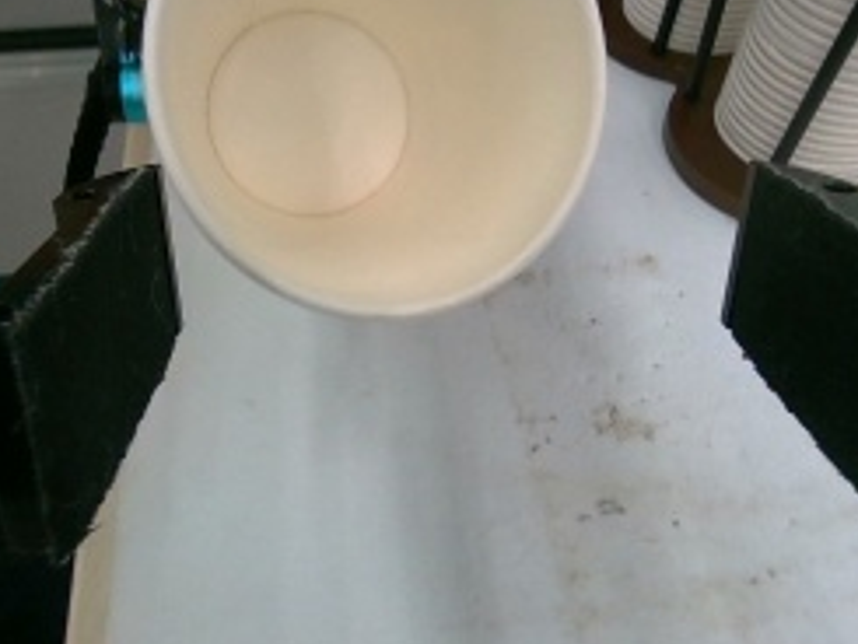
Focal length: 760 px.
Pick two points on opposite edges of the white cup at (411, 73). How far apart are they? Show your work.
Real size ≈ 7.2 cm
Endpoints: (145, 73), (604, 73)
Size in the image = 604 - 145 = 459 px
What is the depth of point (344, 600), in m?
0.233
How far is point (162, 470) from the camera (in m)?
0.261
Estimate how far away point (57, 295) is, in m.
0.075
